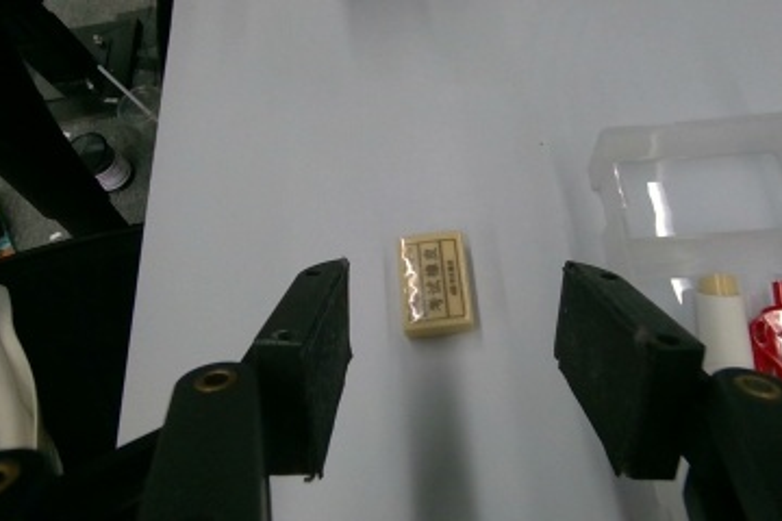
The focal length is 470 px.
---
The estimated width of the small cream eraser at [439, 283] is 2.2 cm.
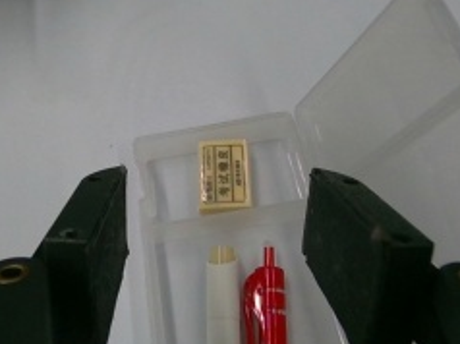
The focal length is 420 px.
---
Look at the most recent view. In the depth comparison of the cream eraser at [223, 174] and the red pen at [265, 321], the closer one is the red pen.
